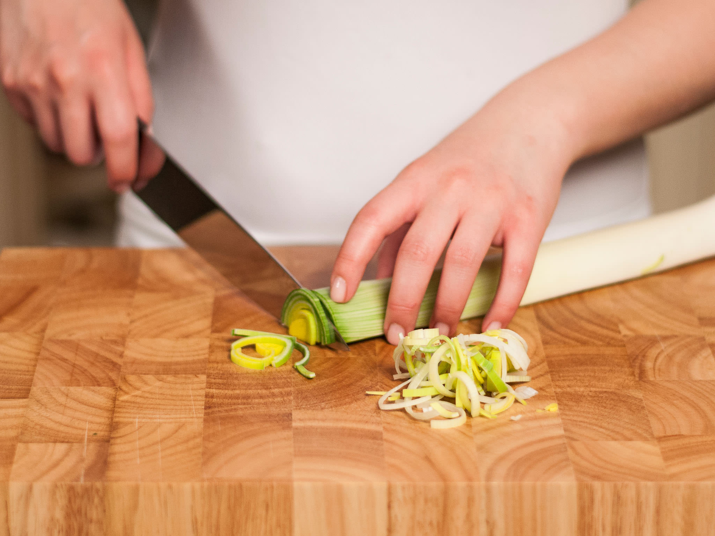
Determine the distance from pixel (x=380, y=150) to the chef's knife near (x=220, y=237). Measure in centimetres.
11.2 centimetres
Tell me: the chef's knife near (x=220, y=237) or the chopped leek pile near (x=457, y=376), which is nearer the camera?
the chopped leek pile
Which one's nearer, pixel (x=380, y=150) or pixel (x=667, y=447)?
pixel (x=667, y=447)
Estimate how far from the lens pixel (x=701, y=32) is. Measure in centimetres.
62.7 centimetres
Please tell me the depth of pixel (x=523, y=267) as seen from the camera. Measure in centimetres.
56.7 centimetres
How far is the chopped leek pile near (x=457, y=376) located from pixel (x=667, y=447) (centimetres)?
9.6 centimetres
